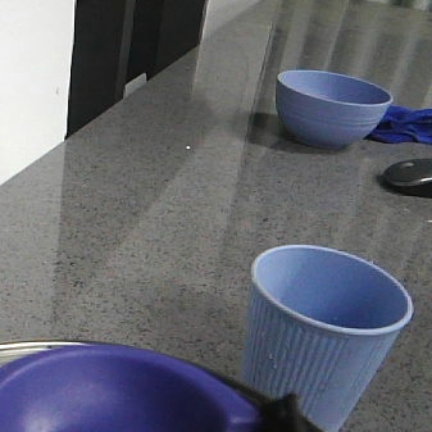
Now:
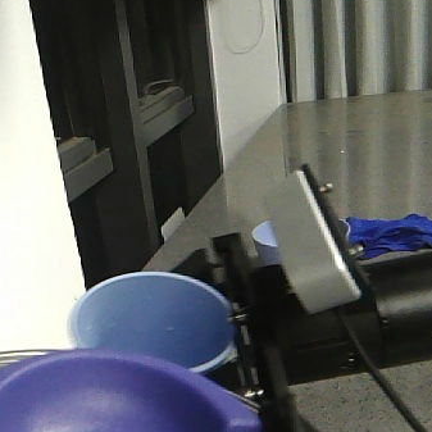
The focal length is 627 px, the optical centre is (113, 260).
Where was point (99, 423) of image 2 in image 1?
moved
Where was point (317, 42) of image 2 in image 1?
out of view
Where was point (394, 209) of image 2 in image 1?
[413, 105]
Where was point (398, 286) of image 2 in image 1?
out of view
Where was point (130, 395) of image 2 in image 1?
moved
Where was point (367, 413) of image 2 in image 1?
hidden
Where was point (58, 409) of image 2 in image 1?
moved
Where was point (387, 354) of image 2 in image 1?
moved
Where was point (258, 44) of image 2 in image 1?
out of view
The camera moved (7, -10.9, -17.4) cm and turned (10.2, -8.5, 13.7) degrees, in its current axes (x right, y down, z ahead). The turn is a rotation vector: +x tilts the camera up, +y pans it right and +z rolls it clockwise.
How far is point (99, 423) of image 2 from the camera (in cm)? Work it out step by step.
Same point in image 1: it moved, so can't triangulate
Estimated depth ≈ 10.9 cm
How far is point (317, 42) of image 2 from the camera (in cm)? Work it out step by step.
Same point in image 1: out of view, so can't triangulate
Estimated depth ≈ 236.1 cm
